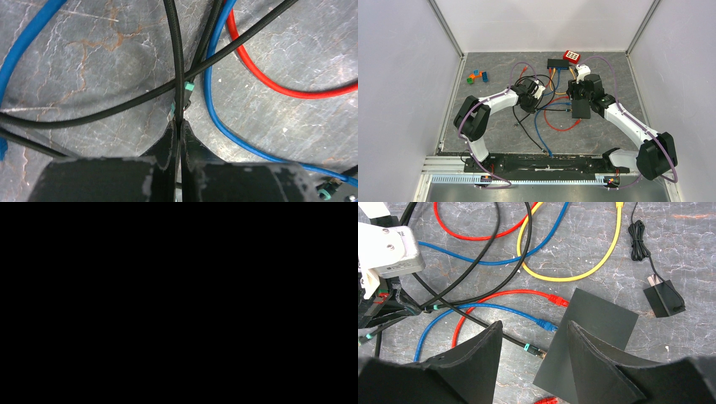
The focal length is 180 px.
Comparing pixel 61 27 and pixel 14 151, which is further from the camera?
pixel 14 151

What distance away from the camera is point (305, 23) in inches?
5.68

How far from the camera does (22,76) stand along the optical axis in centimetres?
13.9

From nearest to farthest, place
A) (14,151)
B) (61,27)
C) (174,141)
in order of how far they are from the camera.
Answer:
(174,141)
(61,27)
(14,151)

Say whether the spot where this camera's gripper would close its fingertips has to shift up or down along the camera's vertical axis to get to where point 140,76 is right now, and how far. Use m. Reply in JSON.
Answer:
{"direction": "up", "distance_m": 0.039}

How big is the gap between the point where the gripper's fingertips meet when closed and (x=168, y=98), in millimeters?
26

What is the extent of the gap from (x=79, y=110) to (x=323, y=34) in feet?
0.705

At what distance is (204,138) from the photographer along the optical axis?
0.611 feet

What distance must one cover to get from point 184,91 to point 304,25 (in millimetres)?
110

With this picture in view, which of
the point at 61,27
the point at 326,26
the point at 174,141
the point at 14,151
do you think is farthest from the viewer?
the point at 14,151

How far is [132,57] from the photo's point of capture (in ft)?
0.464

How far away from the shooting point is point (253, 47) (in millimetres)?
149

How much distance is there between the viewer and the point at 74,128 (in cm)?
16.4

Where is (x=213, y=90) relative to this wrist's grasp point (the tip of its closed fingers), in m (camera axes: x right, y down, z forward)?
(0.030, -0.029, 0.013)

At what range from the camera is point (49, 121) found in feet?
0.518

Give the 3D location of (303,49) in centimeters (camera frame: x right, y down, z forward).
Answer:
(10.4, -4.5, 15.4)

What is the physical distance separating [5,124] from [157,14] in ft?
0.519

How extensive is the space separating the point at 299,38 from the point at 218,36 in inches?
2.80

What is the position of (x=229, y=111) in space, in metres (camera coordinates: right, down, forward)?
(0.045, 0.009, 0.175)

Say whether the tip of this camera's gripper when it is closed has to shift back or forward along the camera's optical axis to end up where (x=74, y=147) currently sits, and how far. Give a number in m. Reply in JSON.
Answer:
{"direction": "forward", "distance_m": 0.024}

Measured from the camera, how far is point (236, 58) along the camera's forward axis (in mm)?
151

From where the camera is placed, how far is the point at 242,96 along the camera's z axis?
16.9 centimetres

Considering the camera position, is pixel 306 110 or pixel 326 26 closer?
pixel 326 26

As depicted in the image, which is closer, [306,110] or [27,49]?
[27,49]

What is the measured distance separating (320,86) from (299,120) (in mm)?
39

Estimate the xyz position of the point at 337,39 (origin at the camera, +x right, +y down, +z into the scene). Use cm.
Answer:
(13.2, -5.3, 15.4)
